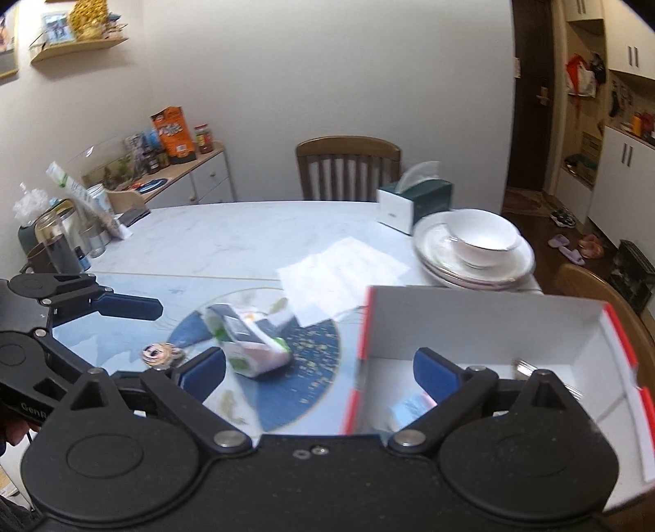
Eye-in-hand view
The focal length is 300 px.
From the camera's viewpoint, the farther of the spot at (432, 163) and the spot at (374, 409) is the spot at (432, 163).
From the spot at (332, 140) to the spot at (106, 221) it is 90.8 cm.
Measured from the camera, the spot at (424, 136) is 112.2 cm away.
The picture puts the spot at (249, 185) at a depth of 141.0 cm.
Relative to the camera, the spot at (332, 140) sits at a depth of 117.2 cm.
